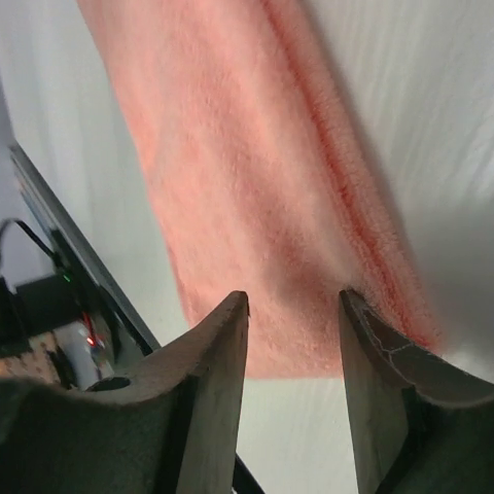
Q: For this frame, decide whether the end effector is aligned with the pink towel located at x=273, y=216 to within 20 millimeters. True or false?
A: true
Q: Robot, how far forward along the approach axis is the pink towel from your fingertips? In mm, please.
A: About 37 millimeters, forward only.
